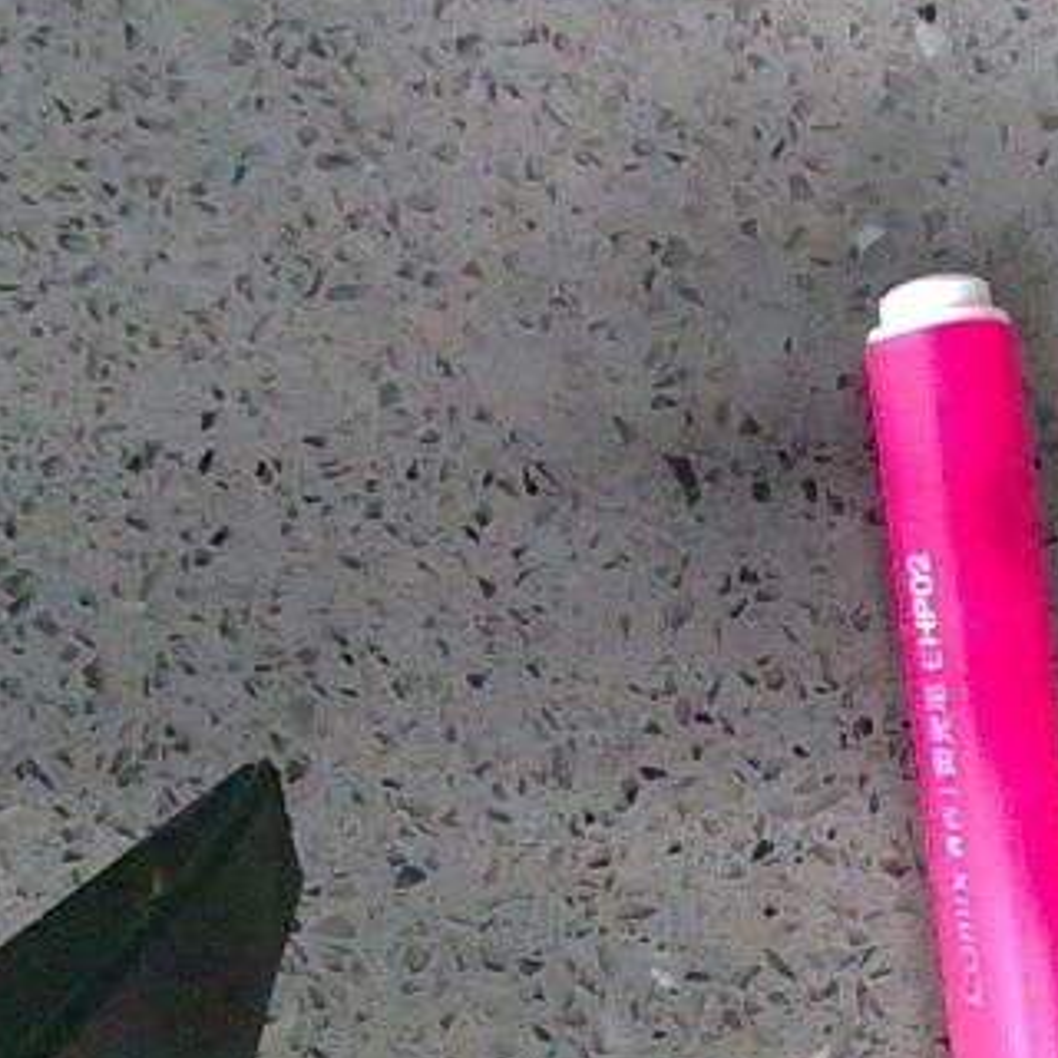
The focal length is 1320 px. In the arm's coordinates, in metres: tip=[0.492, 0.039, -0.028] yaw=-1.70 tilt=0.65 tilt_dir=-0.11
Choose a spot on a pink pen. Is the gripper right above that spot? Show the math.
Pink pen: at (990, 795)
Going straight down, the gripper lands at: (783, 772)
Gap right in the picture ≈ 0.019 m
Gap up in the picture ≈ -0.002 m
Picture right, in the arm's axes = (cos(yaw), sin(yaw)) = (cos(-1.70), sin(-1.70)) = (-0.129, -0.992)
Picture up, in the arm's axes = (-sin(yaw), cos(yaw)) = (0.992, -0.129)
Move = gap right * picture right + gap up * picture up = 0.019 * (-0.129, -0.992) + (-0.002) * (0.992, -0.129) = (-0.004, -0.019) m
Target = tip + move = (0.492, 0.039) + (-0.004, -0.019) = (0.488, 0.020) m
Length of the move = sqrt((-0.004)^2 + (-0.019)^2) = 0.019 m
Lined up (within 0.02 m)? 0.019 < 0.02, so yes
